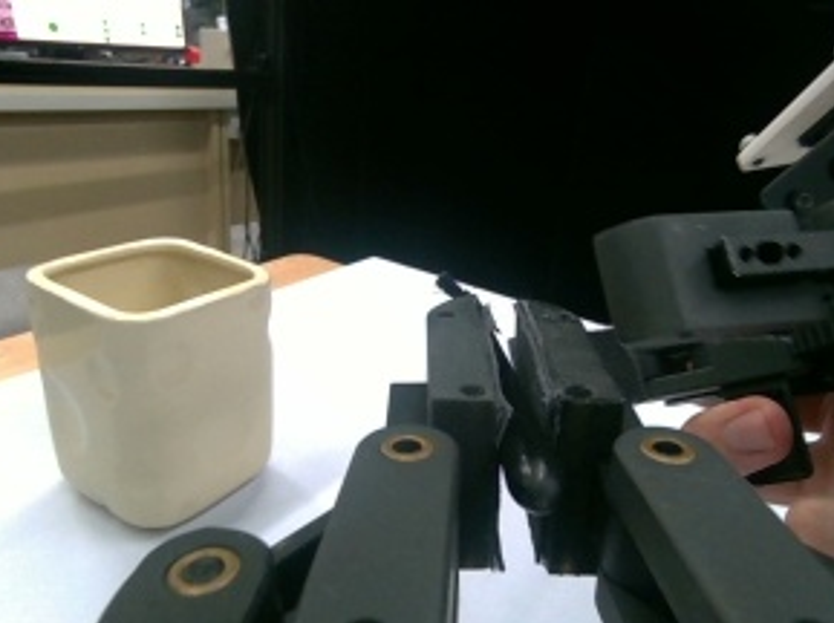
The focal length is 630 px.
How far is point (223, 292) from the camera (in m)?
0.261
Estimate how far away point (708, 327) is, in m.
0.125
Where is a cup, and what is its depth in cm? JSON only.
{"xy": [139, 353], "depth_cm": 23.6}
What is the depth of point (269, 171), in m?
1.523
